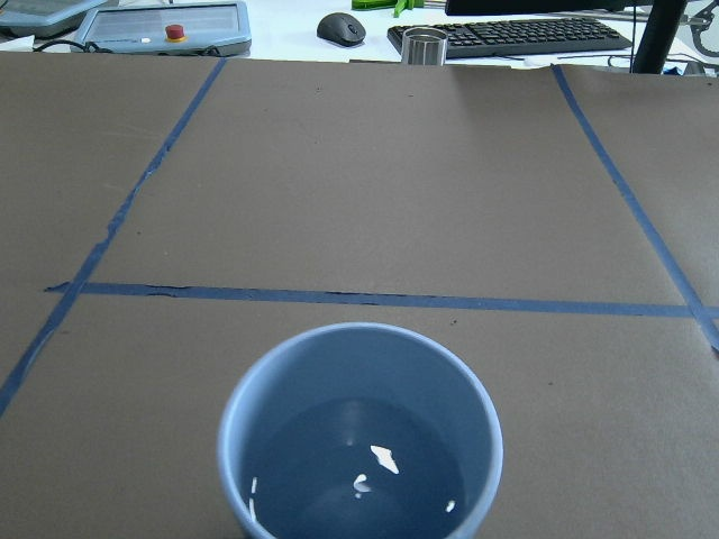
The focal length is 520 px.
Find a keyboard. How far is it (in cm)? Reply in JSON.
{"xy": [540, 36], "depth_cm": 97.2}
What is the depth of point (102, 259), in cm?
35.6
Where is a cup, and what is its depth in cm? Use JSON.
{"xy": [361, 431], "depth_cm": 19.9}
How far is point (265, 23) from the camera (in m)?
1.040
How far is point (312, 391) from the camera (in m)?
0.183
